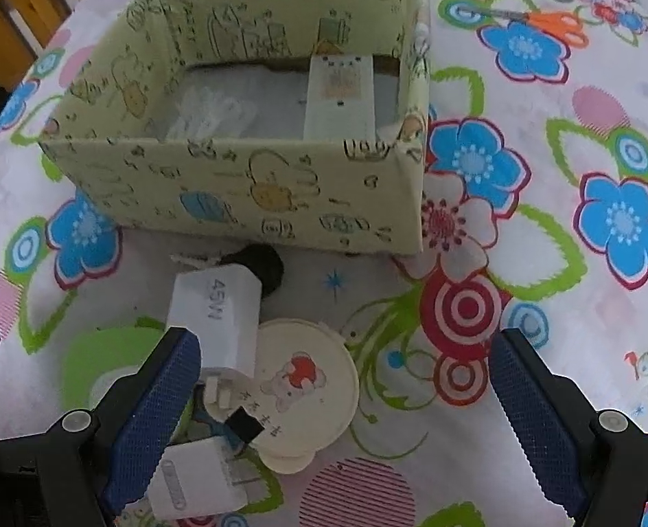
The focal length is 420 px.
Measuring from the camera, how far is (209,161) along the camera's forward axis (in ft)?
0.540

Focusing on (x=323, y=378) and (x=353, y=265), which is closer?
(x=323, y=378)

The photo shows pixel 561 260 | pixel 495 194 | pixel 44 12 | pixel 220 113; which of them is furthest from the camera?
pixel 44 12

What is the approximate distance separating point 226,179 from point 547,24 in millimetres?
328

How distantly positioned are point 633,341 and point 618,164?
0.127 metres

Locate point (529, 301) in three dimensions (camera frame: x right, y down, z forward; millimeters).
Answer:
(114, 24, 217)

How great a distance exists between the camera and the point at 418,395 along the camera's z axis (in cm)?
20.7

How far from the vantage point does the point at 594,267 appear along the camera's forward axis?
218 millimetres

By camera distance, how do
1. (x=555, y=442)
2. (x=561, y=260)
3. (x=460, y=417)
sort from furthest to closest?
(x=561, y=260)
(x=460, y=417)
(x=555, y=442)

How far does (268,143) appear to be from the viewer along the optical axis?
0.509ft

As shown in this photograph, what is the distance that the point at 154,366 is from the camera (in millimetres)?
94

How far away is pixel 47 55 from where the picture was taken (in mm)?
375

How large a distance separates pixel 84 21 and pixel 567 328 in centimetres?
57.0

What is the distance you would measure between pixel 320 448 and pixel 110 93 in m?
0.233

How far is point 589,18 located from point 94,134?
44.0 cm

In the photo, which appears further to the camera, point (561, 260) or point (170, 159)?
point (561, 260)

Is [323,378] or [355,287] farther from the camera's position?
[355,287]

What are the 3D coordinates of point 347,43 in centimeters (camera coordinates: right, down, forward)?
(1.5, -14.9, 26.0)

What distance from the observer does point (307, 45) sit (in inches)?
10.46

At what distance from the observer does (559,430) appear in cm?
7.2

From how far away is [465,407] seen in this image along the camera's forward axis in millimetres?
201

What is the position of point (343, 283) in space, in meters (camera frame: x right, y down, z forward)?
(0.011, 0.011, 0.234)

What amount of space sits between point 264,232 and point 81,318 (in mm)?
141
